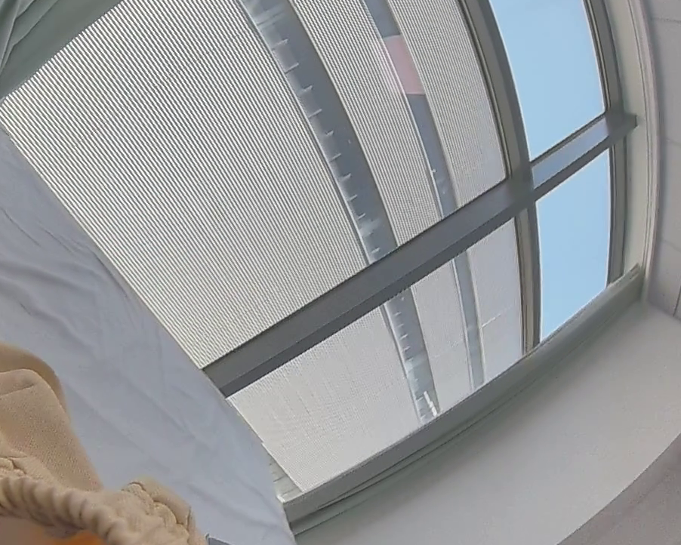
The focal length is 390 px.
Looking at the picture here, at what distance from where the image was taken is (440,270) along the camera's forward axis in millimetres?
1793

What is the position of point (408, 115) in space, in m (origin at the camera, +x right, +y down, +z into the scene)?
(0.276, -0.580, 1.510)

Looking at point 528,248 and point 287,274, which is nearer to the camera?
point 287,274

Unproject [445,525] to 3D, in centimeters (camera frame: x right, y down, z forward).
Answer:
(62.8, 123.3, 182.0)

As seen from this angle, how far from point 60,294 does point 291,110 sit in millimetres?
951

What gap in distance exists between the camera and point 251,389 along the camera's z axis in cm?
153.3

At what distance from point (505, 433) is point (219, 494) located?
71.95 inches

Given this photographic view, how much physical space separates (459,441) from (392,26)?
197.0 cm

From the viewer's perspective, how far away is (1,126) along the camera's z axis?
29.88 inches

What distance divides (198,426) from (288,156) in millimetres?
917

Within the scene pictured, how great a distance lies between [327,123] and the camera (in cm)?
135.9

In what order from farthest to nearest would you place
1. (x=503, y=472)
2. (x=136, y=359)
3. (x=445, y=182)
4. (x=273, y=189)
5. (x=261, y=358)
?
1. (x=503, y=472)
2. (x=445, y=182)
3. (x=261, y=358)
4. (x=273, y=189)
5. (x=136, y=359)

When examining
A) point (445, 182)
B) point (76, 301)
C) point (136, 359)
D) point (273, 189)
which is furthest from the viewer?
point (445, 182)

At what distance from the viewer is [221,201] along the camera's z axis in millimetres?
1275

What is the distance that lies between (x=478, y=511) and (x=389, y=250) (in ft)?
4.509

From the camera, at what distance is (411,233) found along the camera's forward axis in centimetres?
176.7

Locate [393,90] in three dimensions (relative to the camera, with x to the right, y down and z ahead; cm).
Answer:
(21.9, -64.7, 143.6)

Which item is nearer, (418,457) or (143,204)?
(143,204)

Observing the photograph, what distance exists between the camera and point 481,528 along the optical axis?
1772 mm

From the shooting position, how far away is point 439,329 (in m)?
1.948

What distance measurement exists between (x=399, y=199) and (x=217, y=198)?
0.750 m

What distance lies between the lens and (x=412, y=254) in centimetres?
171.5

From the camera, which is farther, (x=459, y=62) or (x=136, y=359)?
(x=459, y=62)
